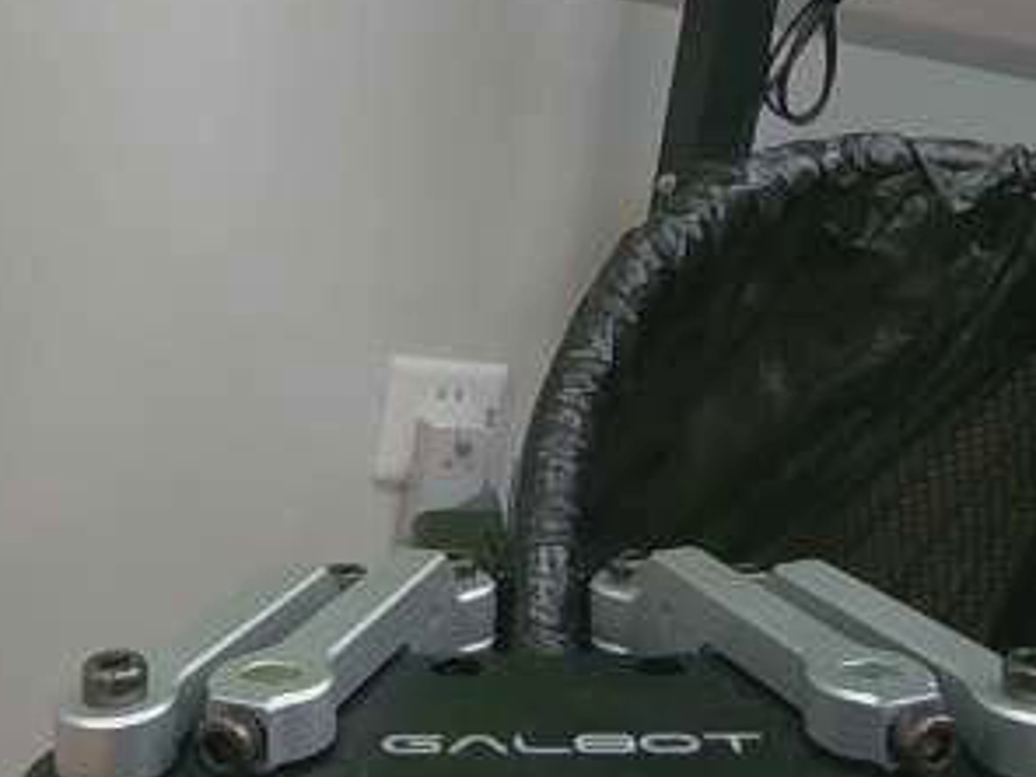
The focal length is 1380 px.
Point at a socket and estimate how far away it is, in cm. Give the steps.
Location: (463, 393)
Edge pixels: (383, 418), (501, 430)
Size in the image = sqrt((501 - 383)^2 + (430 - 418)^2) = 119 px
Real size: about 8.0 cm
Distance from the camera = focal length * real size / size in the image = 1380 * 8.0 / 119 = 92.8 cm
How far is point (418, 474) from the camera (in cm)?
89.6
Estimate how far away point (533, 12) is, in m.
0.907
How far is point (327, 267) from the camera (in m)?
0.878
